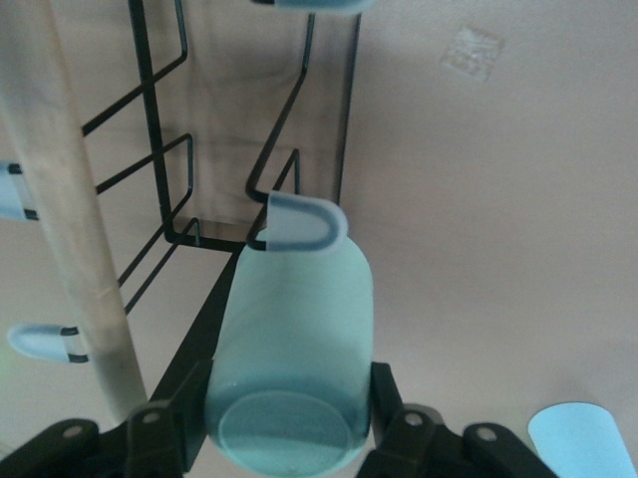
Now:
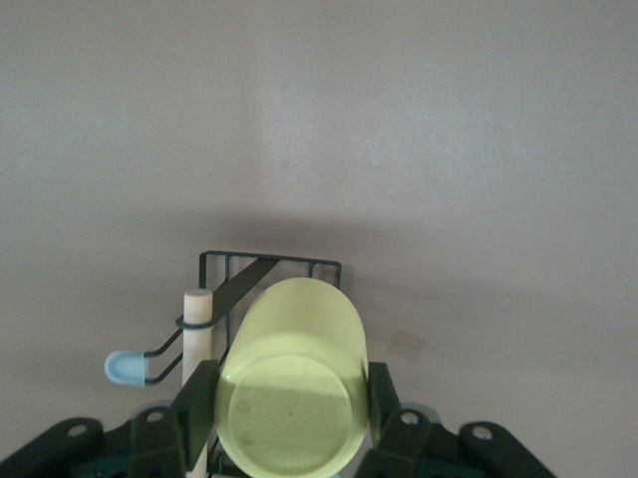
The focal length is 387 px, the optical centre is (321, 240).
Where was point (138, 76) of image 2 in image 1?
out of view
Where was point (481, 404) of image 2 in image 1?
[573, 147]
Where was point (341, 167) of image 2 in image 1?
out of view
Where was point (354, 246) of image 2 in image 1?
out of view
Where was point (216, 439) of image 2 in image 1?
[188, 198]
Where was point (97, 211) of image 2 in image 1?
out of view
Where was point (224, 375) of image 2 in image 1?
moved
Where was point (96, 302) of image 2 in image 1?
out of view
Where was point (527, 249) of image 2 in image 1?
out of view
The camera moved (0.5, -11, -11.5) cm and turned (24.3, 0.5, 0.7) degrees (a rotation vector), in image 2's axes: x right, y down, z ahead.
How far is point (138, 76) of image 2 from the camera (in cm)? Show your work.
Same point in image 1: out of view, so can't triangulate
Depth by eye ≈ 34.7 cm
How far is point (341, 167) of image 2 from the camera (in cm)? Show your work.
Same point in image 1: out of view, so can't triangulate
Depth by eye ≈ 34.2 cm
